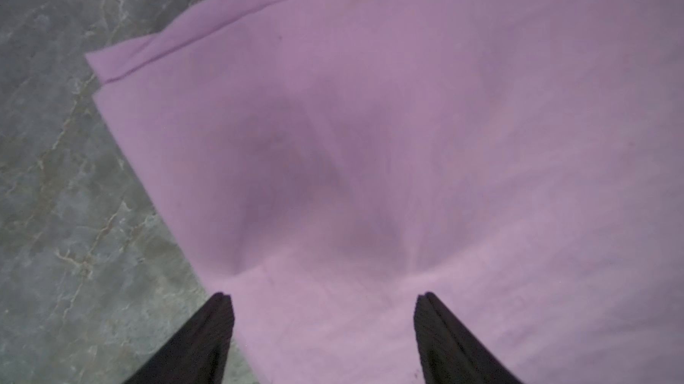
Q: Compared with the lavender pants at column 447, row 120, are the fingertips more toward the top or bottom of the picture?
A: bottom
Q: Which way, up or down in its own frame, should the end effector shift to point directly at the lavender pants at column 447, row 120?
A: up
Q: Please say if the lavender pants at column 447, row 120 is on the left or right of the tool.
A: right
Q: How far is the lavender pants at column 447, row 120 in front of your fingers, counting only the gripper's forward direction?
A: 4.4 centimeters
